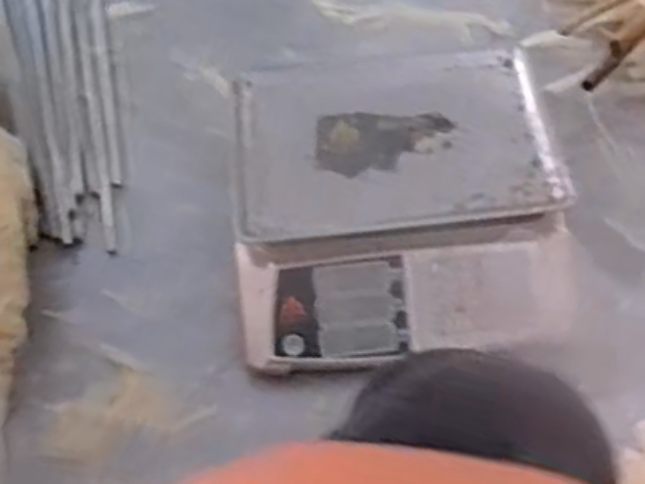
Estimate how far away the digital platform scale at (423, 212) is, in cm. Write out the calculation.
Edges: (232, 199), (573, 199)
Actual size ≈ 36.4 cm
Apparent size = 573 - 232 = 341 px
Focal length ≈ 910 px
Depth = focal length · actual size / apparent size = 910 · 36.4 / 341 = 97.1 cm
